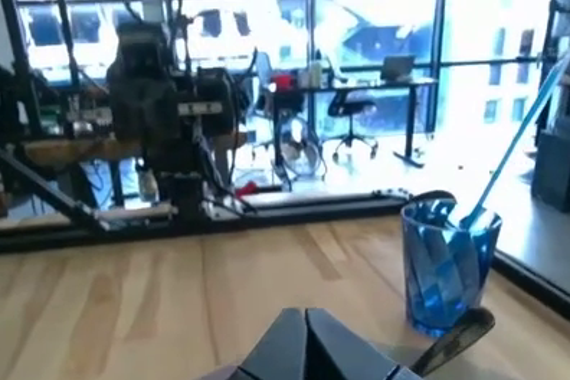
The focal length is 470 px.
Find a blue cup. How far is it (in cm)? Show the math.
Location: (448, 251)
Endpoints: (405, 269), (490, 265)
Apparent size = √((490 - 405)² + (269 - 265)²) = 85 px
True size ≈ 7.4 cm
Depth = focal length × true size / apparent size = 470 × 7.4 / 85 = 40.9 cm
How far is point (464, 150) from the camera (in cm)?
450.0
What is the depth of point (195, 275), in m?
0.601
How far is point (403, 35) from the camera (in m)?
4.404
